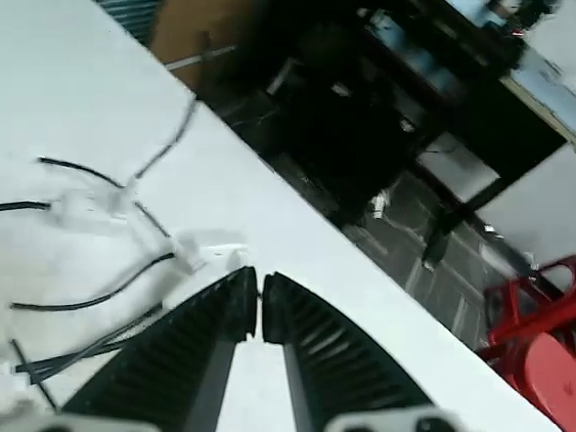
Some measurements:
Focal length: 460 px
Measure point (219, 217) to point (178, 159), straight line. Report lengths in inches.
About 2.9 inches apart.
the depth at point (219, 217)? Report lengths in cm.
Roughly 43.1 centimeters from the viewpoint.
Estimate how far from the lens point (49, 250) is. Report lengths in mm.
Approximately 327 millimeters.
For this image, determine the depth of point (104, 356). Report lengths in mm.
302 millimeters.
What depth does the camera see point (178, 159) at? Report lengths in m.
Looks like 0.450 meters.
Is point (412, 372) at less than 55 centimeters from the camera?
yes
